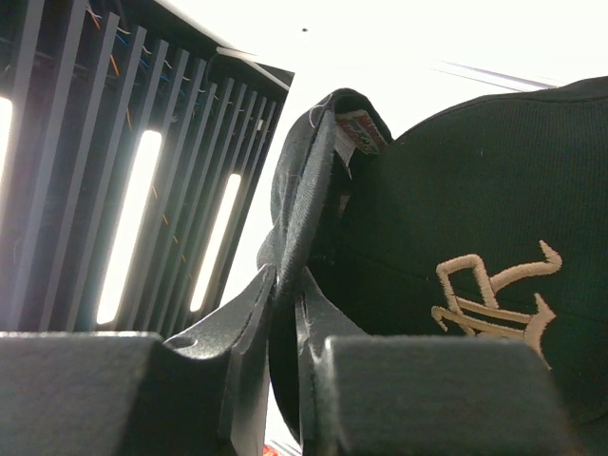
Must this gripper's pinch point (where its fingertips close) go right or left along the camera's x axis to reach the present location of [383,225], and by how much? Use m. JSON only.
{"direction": "right", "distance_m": 0.043}

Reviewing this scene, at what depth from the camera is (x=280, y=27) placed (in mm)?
1498

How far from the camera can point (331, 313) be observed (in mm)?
95

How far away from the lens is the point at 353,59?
2.864 ft

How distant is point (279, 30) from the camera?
154.3 centimetres

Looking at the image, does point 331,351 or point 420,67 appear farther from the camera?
point 420,67

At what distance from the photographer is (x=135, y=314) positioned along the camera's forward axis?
245.7 cm

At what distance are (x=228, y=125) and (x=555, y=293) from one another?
263.9 centimetres

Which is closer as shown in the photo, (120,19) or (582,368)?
(582,368)

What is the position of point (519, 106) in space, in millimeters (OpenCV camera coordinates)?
(92, -50, 154)

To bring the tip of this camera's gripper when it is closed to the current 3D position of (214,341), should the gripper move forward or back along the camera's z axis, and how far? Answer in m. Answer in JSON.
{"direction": "back", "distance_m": 0.075}

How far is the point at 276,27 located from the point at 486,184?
1601mm

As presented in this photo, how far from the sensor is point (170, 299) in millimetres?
2778

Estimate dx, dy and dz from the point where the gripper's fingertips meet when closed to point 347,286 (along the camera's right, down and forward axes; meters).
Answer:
(0.028, 0.009, 0.027)

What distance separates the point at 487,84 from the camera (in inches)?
30.16

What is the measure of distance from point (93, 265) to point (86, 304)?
0.233 meters

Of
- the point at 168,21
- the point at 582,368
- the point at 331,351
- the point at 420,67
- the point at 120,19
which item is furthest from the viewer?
the point at 168,21

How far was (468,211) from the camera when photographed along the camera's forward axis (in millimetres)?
142

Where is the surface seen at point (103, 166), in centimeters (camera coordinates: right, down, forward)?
(-96.9, -28.8, 179.5)

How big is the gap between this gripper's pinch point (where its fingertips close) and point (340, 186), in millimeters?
65

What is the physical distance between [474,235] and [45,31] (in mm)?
1870

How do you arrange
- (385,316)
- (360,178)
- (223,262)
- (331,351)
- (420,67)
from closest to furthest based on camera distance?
1. (331,351)
2. (385,316)
3. (360,178)
4. (420,67)
5. (223,262)

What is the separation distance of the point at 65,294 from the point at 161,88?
47.78 inches

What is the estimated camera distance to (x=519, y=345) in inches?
1.35

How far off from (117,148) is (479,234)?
83.22 inches

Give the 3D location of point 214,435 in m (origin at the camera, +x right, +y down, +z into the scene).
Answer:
(-0.014, 0.035, 0.061)

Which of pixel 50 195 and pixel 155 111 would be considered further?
pixel 155 111
